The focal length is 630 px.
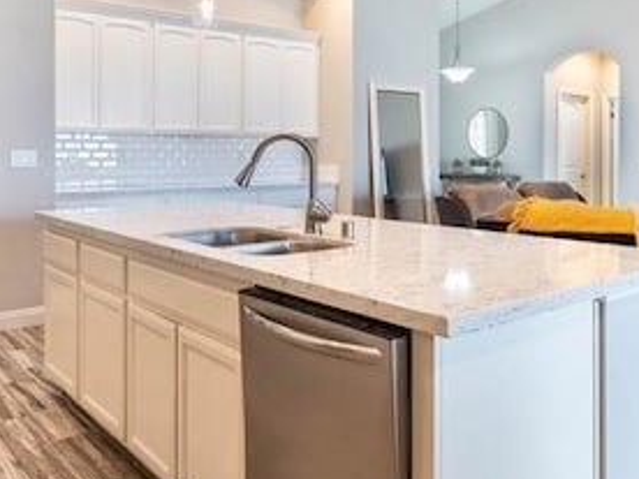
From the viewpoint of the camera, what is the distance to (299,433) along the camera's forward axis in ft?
5.20

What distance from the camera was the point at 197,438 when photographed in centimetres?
207

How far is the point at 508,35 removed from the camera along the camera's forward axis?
8019 mm

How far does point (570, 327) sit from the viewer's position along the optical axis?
4.96 ft

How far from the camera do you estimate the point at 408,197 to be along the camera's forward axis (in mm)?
6307

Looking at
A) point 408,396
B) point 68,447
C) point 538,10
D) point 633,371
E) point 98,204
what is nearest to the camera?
point 408,396

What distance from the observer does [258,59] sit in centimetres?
570

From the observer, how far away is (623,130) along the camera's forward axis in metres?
6.93

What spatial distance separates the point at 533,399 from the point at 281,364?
60cm

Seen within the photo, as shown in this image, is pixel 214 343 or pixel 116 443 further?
pixel 116 443

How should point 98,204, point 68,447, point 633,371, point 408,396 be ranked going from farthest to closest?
1. point 98,204
2. point 68,447
3. point 633,371
4. point 408,396

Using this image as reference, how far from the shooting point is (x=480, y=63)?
8490 millimetres

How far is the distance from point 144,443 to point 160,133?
11.5ft

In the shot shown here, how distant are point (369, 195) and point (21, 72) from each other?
10.2ft

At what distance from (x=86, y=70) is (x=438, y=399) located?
4437mm

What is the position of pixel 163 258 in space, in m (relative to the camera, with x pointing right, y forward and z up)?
(-0.51, 2.15, -0.05)

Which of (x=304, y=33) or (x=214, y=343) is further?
(x=304, y=33)

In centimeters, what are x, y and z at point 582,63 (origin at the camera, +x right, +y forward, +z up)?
(370, 828, 248)

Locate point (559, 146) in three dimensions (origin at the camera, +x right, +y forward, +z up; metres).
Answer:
(3.12, 7.80, 1.21)

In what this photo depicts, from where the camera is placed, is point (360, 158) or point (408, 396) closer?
point (408, 396)

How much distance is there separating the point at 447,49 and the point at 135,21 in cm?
536

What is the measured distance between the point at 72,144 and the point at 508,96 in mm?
5546

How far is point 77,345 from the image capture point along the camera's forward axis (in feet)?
9.65
